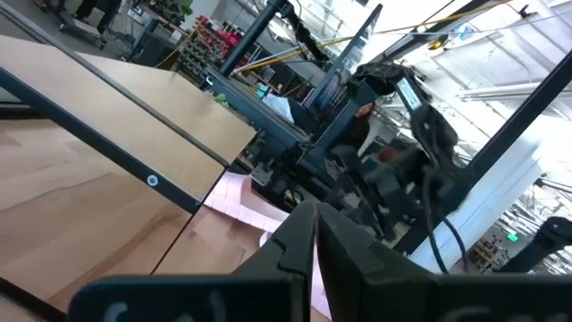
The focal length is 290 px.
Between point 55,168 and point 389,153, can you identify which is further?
point 389,153

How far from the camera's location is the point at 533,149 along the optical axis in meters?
3.171

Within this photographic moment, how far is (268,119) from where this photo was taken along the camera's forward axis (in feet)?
3.566

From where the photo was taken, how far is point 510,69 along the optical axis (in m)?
3.287

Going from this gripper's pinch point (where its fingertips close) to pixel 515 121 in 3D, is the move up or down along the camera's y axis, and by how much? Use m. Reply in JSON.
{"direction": "up", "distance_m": 0.121}

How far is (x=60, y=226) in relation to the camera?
27.8cm

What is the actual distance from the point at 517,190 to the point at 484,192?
316 millimetres

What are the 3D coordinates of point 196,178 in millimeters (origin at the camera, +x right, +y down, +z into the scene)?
(-73, 12, 227)

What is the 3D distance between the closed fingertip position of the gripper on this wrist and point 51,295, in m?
0.236

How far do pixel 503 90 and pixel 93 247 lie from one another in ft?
14.304

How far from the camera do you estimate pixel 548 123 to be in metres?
3.161

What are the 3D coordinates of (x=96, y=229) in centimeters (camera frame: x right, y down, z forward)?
(-20.4, 7.0, 30.6)

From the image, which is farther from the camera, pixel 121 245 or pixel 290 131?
pixel 290 131

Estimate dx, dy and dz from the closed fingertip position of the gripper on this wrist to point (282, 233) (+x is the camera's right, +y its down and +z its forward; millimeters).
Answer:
(-12, 0, -31)

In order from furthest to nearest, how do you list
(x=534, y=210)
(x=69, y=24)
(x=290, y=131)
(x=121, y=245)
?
(x=534, y=210)
(x=69, y=24)
(x=290, y=131)
(x=121, y=245)

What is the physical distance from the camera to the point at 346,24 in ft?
13.118

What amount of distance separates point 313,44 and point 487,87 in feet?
11.660

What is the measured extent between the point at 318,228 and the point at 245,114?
3.491 feet

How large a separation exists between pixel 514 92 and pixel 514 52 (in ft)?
1.662

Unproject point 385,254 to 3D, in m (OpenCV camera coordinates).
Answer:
(0.022, 0.021, 0.066)

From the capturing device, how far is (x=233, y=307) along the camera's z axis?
0.115 feet

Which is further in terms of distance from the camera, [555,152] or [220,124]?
[555,152]

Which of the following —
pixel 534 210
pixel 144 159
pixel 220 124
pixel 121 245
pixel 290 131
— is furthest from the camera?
pixel 534 210

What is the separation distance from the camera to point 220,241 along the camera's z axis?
0.453 m

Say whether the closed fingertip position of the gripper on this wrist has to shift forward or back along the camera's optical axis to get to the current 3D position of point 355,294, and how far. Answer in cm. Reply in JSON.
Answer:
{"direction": "back", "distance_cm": 4.6}

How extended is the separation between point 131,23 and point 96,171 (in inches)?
152.34

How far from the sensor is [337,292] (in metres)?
0.076
